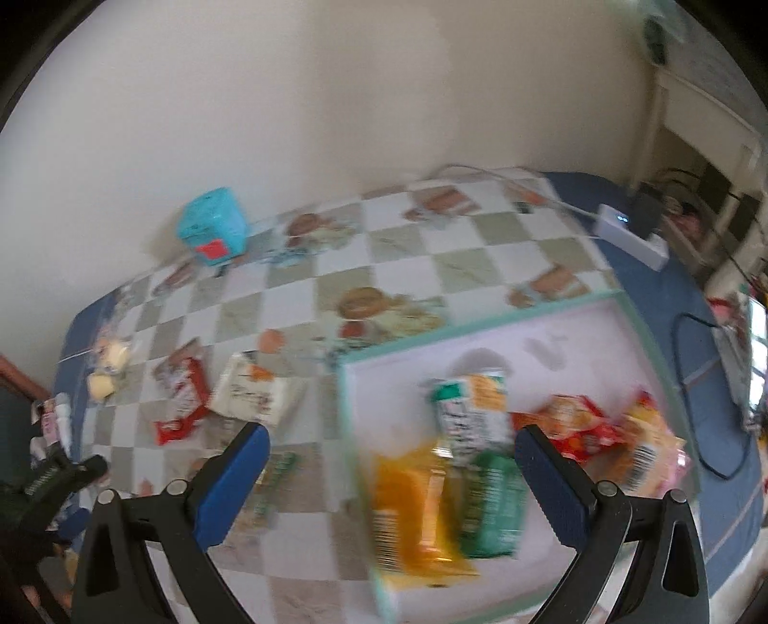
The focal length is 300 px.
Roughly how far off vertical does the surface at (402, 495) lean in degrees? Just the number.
71
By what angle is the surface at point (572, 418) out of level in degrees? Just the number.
10
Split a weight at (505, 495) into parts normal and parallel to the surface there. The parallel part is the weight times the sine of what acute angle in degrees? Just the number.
26
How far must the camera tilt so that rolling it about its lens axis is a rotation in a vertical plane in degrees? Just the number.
54
